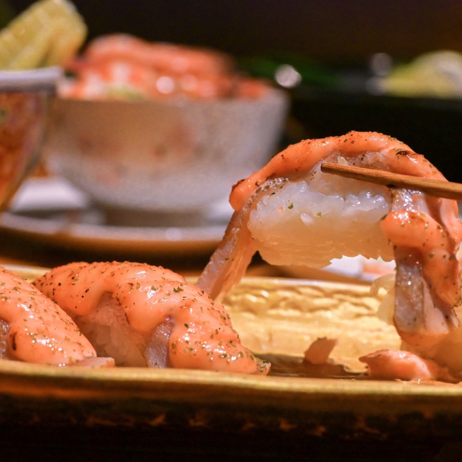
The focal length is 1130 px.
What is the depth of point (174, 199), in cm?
55.7
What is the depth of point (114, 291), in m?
0.314
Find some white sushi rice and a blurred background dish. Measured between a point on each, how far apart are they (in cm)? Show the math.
White sushi rice: pixel (320, 221), depth ≈ 33.2 cm
Blurred background dish: pixel (159, 127), depth ≈ 53.6 cm
Difference across the image ≈ 8.7 cm
Depth difference = 53.6 - 33.2 = 20.4 cm
Total distance = sqrt(difference across the image^2 + depth difference^2) = sqrt(8.7^2 + 20.4^2) = 22.2 cm
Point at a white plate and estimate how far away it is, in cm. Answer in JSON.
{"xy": [94, 227], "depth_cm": 53.9}
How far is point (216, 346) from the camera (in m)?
0.299
